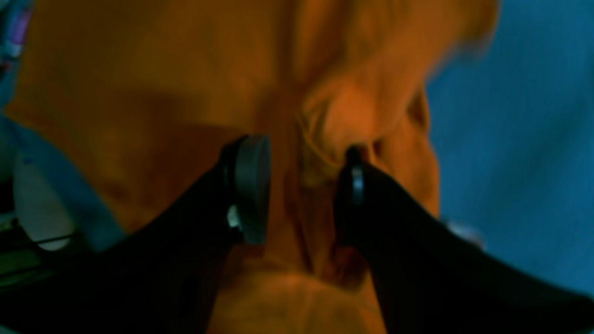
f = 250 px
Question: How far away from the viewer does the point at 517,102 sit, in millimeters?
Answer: Around 115 millimeters.

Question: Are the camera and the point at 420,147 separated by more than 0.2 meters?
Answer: No.

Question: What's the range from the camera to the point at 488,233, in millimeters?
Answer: The camera is 121 millimeters from the point at 488,233.

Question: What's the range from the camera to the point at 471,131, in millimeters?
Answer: Somewhere near 122 millimeters.

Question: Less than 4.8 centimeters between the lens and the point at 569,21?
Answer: No.

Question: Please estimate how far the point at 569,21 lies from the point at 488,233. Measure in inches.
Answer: Around 3.9 inches, point to point.

